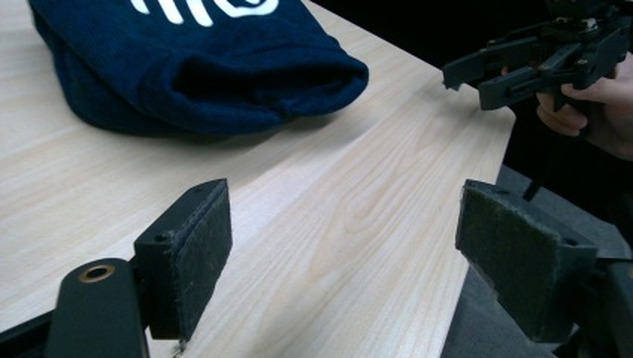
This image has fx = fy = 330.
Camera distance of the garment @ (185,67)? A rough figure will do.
16 cm

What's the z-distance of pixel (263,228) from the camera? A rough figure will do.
17 cm

